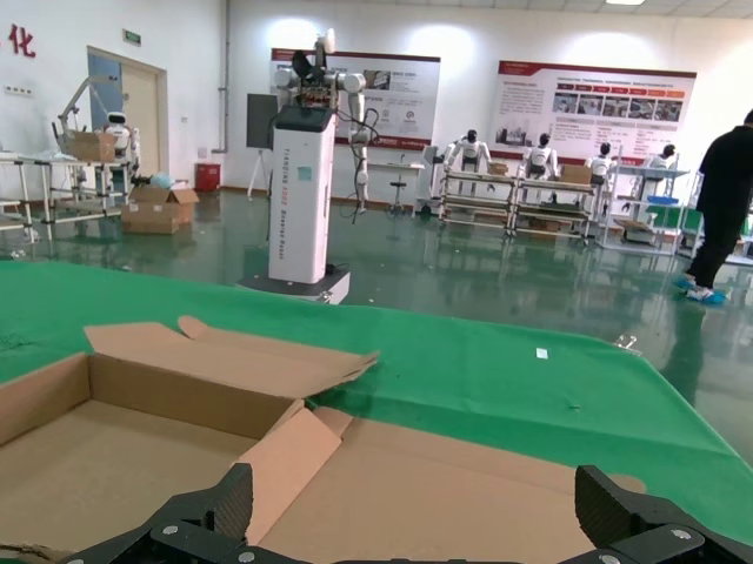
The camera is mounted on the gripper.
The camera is 11.4 in above the table.
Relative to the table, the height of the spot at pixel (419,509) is 0.9 in.
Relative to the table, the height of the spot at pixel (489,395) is 0.0 in.
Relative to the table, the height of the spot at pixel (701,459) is 0.0 in.
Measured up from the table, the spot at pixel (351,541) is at 1.4 in.
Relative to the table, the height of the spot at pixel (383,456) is 0.6 in.
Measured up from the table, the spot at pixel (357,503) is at 1.1 in.
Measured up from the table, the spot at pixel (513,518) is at 0.7 in.
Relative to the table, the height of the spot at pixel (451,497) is 0.7 in.
